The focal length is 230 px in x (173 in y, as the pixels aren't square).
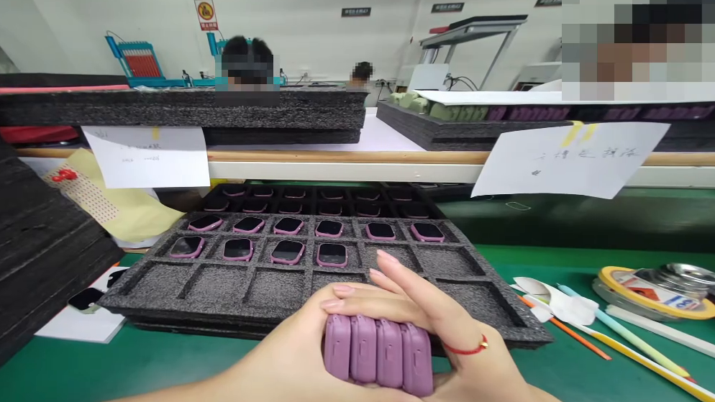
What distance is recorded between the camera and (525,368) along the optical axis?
30.1 cm

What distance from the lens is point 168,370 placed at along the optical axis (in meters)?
0.18

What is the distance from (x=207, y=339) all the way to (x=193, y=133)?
1.117 feet

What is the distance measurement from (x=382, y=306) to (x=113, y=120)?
34.7cm

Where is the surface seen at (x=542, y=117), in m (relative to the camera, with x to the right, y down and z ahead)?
(0.190, -0.117, 0.330)

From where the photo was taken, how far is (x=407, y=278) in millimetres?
133

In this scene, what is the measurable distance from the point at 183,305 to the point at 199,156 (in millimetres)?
223

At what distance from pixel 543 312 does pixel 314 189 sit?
417 millimetres

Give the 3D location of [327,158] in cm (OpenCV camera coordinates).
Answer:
(-3.9, -6.7, 28.5)

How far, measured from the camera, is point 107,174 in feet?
0.74

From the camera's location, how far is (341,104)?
235 mm

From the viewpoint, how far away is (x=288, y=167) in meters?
0.28

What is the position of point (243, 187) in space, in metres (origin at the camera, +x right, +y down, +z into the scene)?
(-0.242, -0.041, 0.456)

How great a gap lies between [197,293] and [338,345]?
0.18 meters

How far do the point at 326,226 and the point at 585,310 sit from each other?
0.38 metres

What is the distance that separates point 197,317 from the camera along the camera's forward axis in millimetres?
186

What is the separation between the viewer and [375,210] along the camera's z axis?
42.4cm

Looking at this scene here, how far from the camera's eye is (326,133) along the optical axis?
1.000ft
